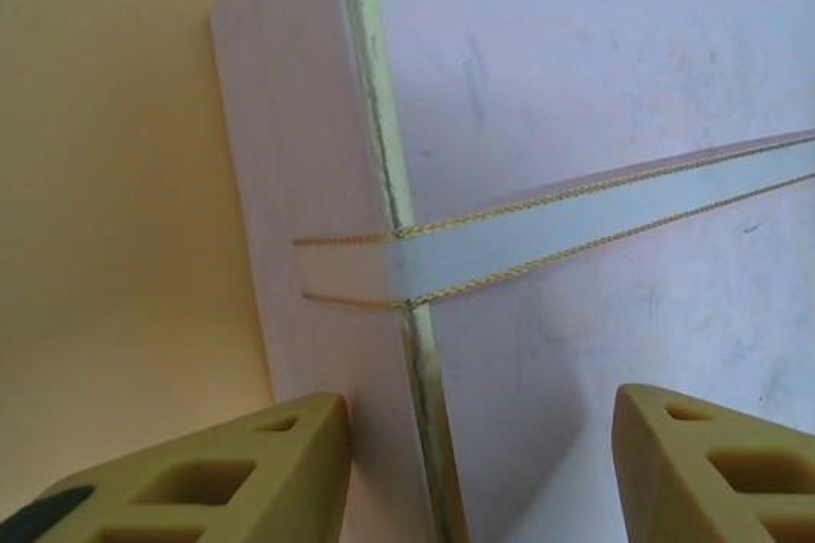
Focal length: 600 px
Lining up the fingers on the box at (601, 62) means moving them 21 mm right and 48 mm up.
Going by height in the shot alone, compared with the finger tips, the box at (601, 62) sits higher.
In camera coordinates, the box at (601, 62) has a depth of 99 mm.
